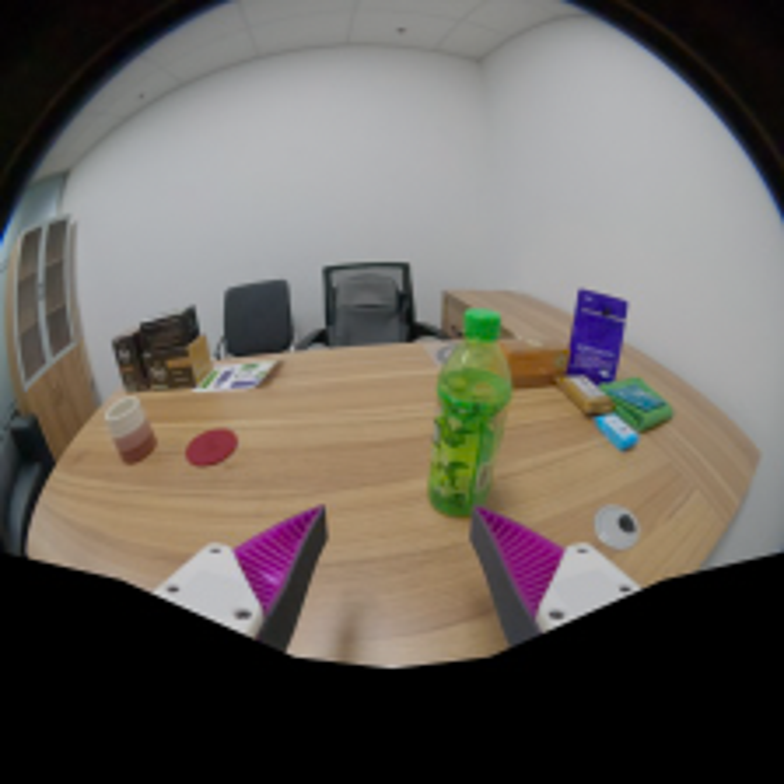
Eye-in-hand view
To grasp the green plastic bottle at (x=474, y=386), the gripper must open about 0.05 m.
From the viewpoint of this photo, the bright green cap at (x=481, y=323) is 0.20 m away.
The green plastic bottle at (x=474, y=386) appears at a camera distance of 0.21 m.
